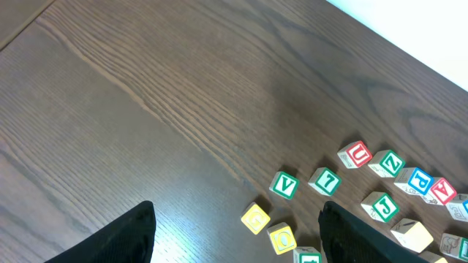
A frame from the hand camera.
Question: Check whether the width of the yellow cube at [256, 218] is under 6 cm.
Answer: Yep.

Question: Is the green-edged cube at [285, 183] small enough across to fit a 1 cm opening?
Answer: Nope.

Question: What's the 3D distance the yellow cube at [256, 218] to the green-edged cube at [285, 183], in cm?
Answer: The distance is about 6.3 cm.

